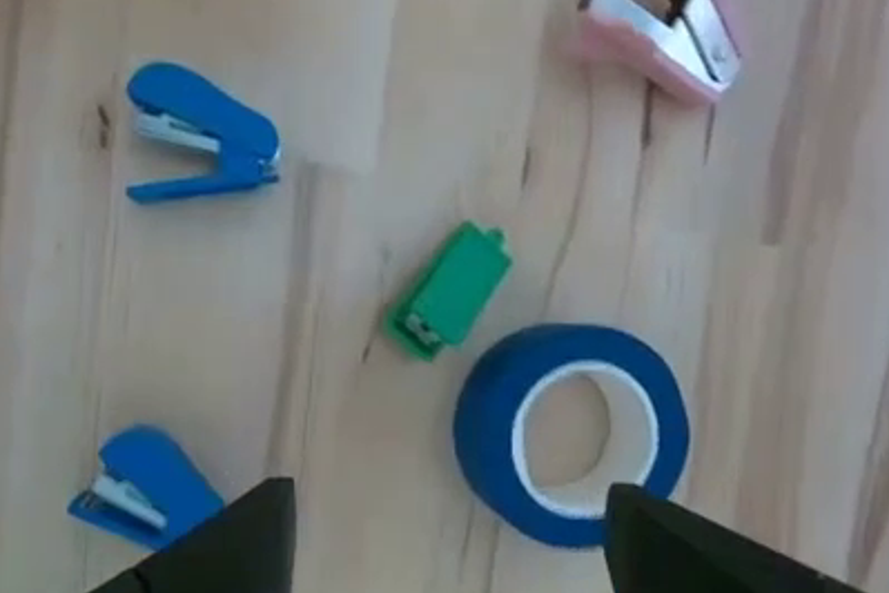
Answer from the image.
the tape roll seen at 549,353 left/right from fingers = right: 0.032 m
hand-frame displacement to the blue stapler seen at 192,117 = left: 0.058 m, then up: 0.056 m, then forward: 0.097 m
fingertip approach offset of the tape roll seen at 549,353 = 0.082 m
